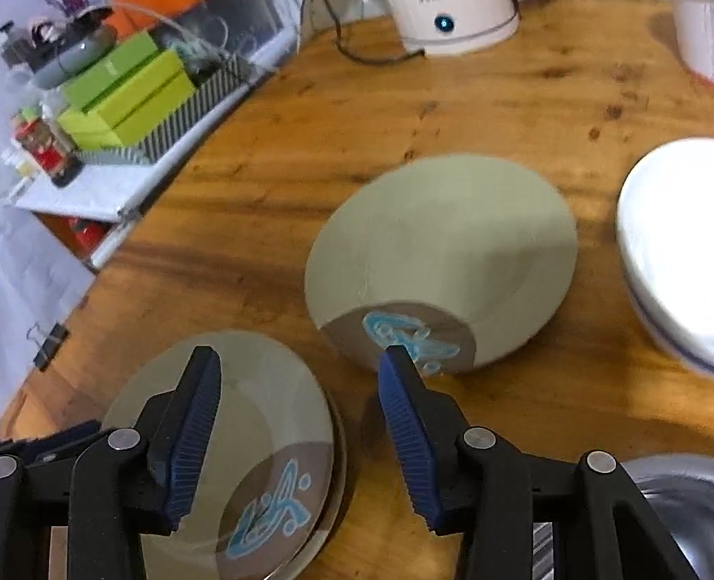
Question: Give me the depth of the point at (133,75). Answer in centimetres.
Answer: Its depth is about 47.4 centimetres.

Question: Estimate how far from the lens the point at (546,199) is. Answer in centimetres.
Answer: Roughly 21.3 centimetres from the viewpoint.

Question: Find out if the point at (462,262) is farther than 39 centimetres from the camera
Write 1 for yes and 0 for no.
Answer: 0

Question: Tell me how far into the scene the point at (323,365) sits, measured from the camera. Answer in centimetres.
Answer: I'd say 22.6 centimetres.

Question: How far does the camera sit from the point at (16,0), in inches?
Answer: Somewhere near 25.0 inches.

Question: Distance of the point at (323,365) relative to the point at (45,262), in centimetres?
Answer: Roughly 111.7 centimetres in a straight line.

